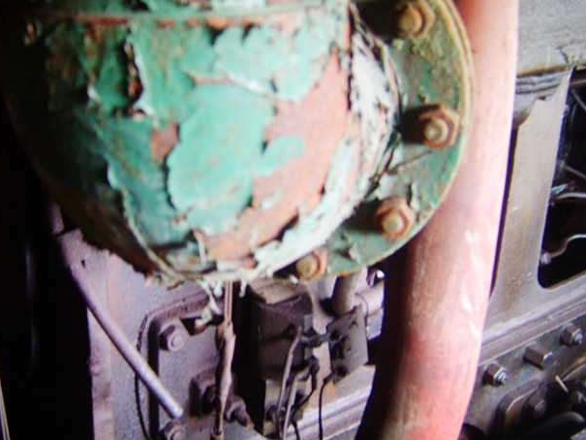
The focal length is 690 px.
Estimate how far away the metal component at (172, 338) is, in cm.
76.0
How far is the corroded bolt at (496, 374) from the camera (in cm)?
114.9
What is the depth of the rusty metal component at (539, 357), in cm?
121.5
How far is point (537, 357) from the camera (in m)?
1.199
